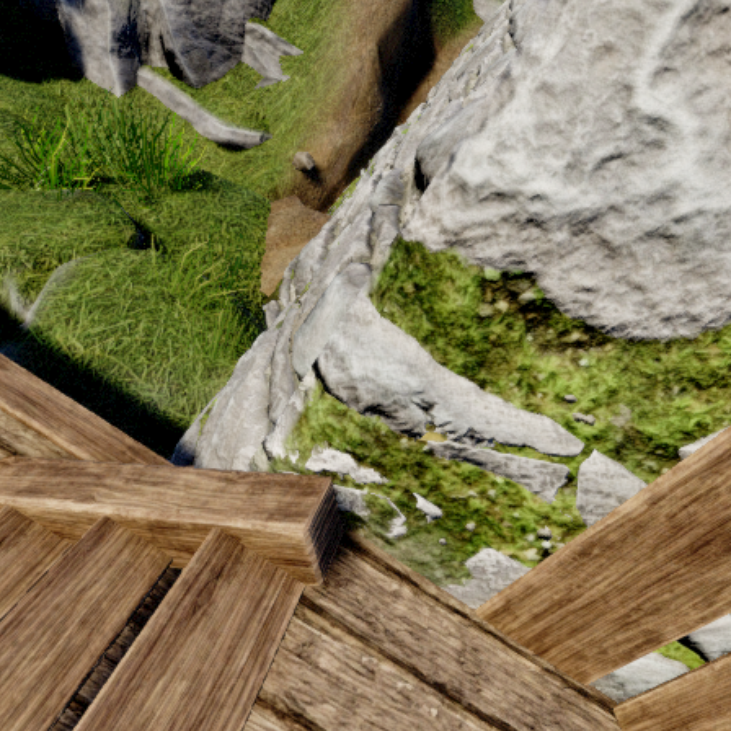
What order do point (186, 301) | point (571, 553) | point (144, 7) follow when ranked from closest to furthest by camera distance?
point (571, 553) < point (186, 301) < point (144, 7)

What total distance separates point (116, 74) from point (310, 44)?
2112 mm

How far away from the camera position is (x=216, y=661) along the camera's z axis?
1.16m

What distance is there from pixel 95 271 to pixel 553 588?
3191 millimetres

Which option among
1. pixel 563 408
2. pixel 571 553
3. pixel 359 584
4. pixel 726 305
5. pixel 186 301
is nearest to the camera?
pixel 726 305

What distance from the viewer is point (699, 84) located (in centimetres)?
80

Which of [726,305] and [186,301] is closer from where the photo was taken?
[726,305]

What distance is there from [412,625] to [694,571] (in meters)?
0.74

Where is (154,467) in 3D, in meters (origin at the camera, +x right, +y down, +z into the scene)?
(-0.62, 0.29, 1.59)

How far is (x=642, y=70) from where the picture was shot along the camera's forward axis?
0.81 m

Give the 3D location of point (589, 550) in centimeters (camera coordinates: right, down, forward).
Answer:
(58, 47, 136)

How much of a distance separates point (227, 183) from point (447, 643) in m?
4.37

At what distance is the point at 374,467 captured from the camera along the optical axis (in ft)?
4.72

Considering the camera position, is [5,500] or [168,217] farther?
[168,217]

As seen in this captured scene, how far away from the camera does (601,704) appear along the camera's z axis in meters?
1.63

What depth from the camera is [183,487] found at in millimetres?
1485

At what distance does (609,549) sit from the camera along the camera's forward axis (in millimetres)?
1334

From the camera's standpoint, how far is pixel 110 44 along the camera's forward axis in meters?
5.36

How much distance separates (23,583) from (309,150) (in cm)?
498

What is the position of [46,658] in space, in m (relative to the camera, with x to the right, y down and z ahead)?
(-0.69, 0.63, 1.21)

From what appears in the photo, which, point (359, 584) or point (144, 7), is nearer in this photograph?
point (359, 584)

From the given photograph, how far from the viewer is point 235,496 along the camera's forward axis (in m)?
1.41

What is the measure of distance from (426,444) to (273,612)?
0.53 metres
